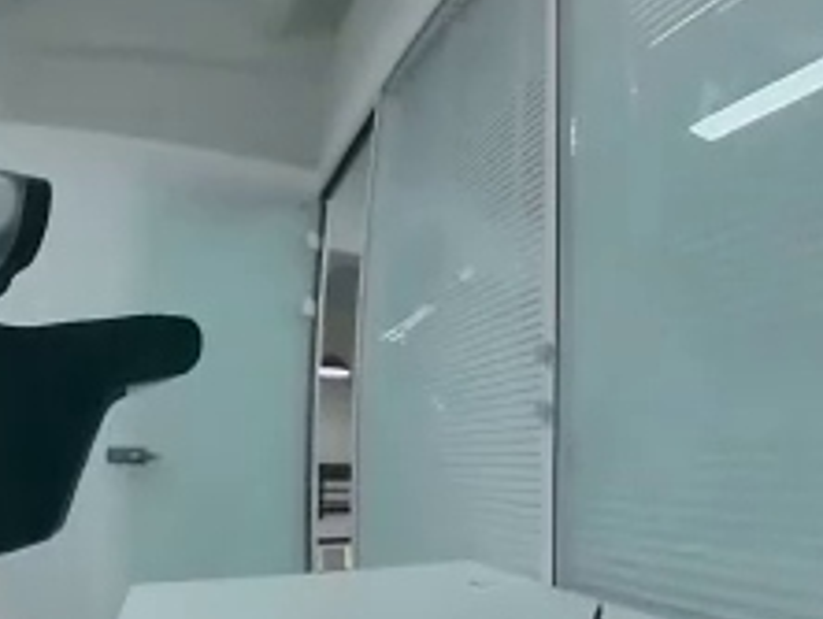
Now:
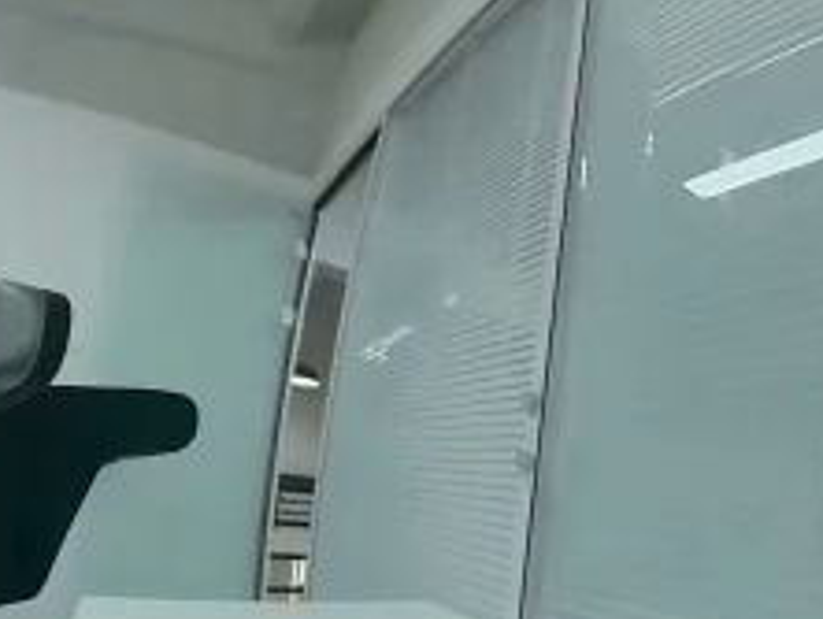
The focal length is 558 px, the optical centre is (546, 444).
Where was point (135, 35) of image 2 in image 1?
[124, 50]
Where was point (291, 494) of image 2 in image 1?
[331, 483]
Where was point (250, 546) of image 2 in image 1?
[296, 535]
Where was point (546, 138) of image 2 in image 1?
[540, 96]
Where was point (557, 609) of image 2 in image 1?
[590, 553]
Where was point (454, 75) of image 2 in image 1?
[443, 48]
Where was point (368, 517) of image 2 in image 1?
[404, 489]
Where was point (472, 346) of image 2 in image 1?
[488, 311]
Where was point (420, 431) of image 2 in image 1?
[446, 401]
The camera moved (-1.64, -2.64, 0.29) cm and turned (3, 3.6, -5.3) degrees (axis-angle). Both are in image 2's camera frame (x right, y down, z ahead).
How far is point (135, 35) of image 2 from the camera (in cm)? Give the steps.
In image 1: (124, 50)
Lens distortion: too large to triangulate
Estimated depth ≈ 198.6 cm
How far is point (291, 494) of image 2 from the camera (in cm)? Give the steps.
In image 1: (331, 483)
Lens distortion: too large to triangulate
Estimated depth ≈ 247.6 cm
